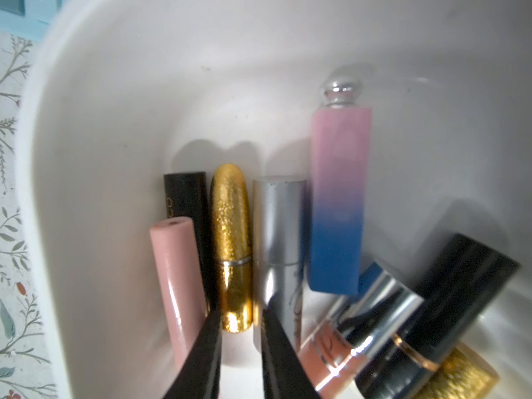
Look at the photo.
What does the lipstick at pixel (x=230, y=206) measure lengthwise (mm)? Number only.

72

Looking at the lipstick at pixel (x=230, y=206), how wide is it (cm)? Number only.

1.6

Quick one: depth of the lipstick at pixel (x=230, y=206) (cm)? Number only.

9.6

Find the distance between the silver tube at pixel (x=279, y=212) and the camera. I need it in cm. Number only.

9.1

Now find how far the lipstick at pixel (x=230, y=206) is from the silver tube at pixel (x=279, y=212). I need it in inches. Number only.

0.8

